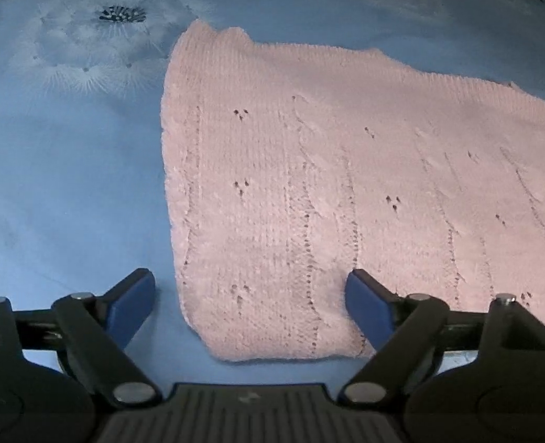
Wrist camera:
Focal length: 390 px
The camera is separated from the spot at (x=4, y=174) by 19 centimeters.
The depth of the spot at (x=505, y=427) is 5 centimeters.
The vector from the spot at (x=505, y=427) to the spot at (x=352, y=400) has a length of 3 centimeters.
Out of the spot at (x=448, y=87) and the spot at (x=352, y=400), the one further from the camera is the spot at (x=448, y=87).
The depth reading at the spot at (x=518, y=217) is 22 centimeters.
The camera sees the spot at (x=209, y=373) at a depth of 16 centimeters.
